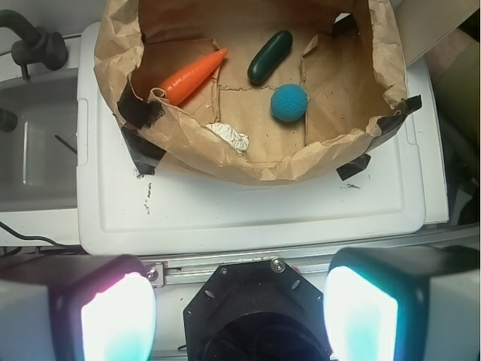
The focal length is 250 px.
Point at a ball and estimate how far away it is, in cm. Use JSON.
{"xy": [290, 104], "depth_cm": 26.6}
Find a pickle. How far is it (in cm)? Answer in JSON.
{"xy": [270, 56], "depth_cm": 28.0}
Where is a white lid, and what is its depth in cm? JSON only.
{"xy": [248, 211], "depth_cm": 28.4}
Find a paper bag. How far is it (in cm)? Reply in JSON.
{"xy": [225, 153], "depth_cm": 16.6}
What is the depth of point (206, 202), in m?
0.28
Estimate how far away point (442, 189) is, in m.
0.29
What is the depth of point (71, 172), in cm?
29.7
